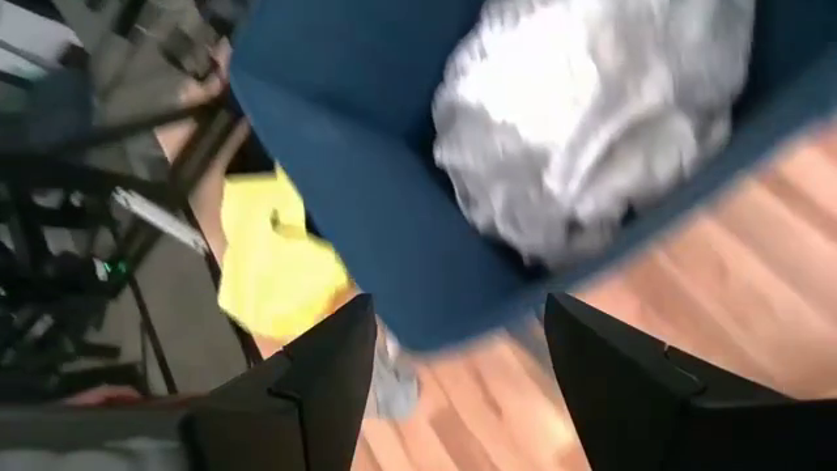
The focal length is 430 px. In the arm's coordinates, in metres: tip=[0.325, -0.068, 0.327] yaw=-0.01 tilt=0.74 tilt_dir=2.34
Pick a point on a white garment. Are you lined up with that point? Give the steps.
White garment: pixel (589, 90)
Spot straight below the gripper: (634, 300)
Offset right in the picture ≈ -0.008 m
Offset up in the picture ≈ 0.157 m
Picture right, in the arm's axes = (cos(yaw), sin(yaw)) = (cos(-0.01), sin(-0.01)) = (1.000, -0.010)
Picture up, in the arm's axes = (-sin(yaw), cos(yaw)) = (0.010, 1.000)
Move = offset right · picture right + offset up · picture up = -0.008 · (1.000, -0.010) + 0.157 · (0.010, 1.000) = (-0.006, 0.157) m
New position = tip + move = (0.325, -0.068) + (-0.006, 0.157) = (0.319, 0.089) m
Distance to move = √((-0.006)² + 0.157²) = 0.157 m
Lined up (within 0.02 m)? 0.157 ≥ 0.02, so no
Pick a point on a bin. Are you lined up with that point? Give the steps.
Bin: pixel (338, 64)
Spot straight below the gripper: (634, 300)
Offset right in the picture ≈ -0.185 m
Offset up in the picture ≈ 0.191 m
Picture right, in the arm's axes = (cos(yaw), sin(yaw)) = (cos(-0.01), sin(-0.01)) = (1.000, -0.010)
Picture up, in the arm's axes = (-sin(yaw), cos(yaw)) = (0.010, 1.000)
Move = offset right · picture right + offset up · picture up = -0.185 · (1.000, -0.010) + 0.191 · (0.010, 1.000) = (-0.183, 0.193) m
New position = tip + move = (0.325, -0.068) + (-0.183, 0.193) = (0.142, 0.125) m
Distance to move = √((-0.183)² + 0.193²) = 0.266 m
Lined up (within 0.02 m)? 0.266 ≥ 0.02, so no
